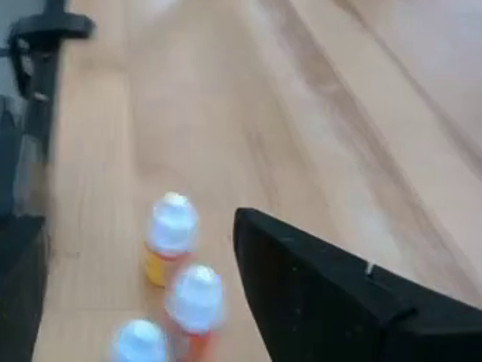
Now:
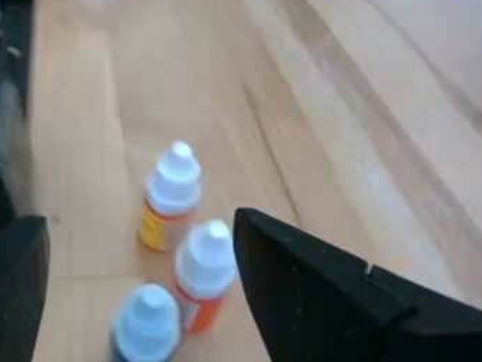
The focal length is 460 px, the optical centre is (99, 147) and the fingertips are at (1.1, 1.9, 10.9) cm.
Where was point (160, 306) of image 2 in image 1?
[147, 338]
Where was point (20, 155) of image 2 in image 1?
[41, 198]
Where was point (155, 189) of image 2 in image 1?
[153, 233]
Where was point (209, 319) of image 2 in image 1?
[200, 351]
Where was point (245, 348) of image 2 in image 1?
out of view
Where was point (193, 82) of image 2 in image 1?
[204, 128]
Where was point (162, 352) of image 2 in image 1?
out of view
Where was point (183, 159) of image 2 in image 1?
[178, 209]
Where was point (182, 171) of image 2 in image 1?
[177, 218]
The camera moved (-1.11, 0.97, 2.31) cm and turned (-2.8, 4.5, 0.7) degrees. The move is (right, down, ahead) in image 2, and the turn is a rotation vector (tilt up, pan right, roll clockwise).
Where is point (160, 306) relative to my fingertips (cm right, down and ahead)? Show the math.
In image 1: (147, 338)
Lens distortion: small
With the camera's turn undone = (147, 338) rotated by (2.8, -4.5, -0.7) degrees = (112, 311)
Shift in x = 112 − 160 = -48 px
Pixels from centre = 112 − 99 = 13 px
Depth = (focal length × move right − pixels from centre × move ahead) ÷ shift = (460 × (-1.11) − 13 × 2.31) ÷ (-48) = (-510.6 − 30.03) ÷ (-48) = -540.63 ÷ (-48) = 11.3 cm
Right of the camera = (x − centre x) × depth ÷ focal length = (160 − 99) × 11.3 ÷ 460 = 1.5 cm
Down from the camera = (y − centre y) × depth ÷ focal length = (306 − 147) × 11.3 ÷ 460 = 3.9 cm
Offset = (right, down, depth) − fingertips = (1.5, 3.9, 11.3) − (1.1, 1.9, 10.9) = (0.4, 2.0, 0.4) cm
If I closed now, would that point be between the fingertips? no
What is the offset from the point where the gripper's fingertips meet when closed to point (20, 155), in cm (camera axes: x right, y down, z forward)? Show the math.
In image 1: (41, 198)
Lens distortion: small
With the camera's turn undone = (41, 198) rotated by (2.8, -4.5, -0.7) degrees = (5, 177)
Shift in y = 177 − 155 = 22 px
Pixels from centre = 177 − 147 = 30 px
Depth = (focal length × move down − pixels from centre × move ahead) ÷ shift = (460 × 0.97 − 30 × 2.31) ÷ 22 = (446.2 − 69.3) ÷ 22 = 376.9 ÷ 22 = 17.1 cm
Right of the camera = (x − centre x) × depth ÷ focal length = (20 − 99) × 17.1 ÷ 460 = -2.9 cm
Down from the camera = (y − centre y) × depth ÷ focal length = (155 − 147) × 17.1 ÷ 460 = 0.3 cm
Offset = (right, down, depth) − fingertips = (-2.9, 0.3, 17.1) − (1.1, 1.9, 10.9) = (-4.0, -1.6, 6.2) cm
If I closed now, would that point be between the fingertips? no
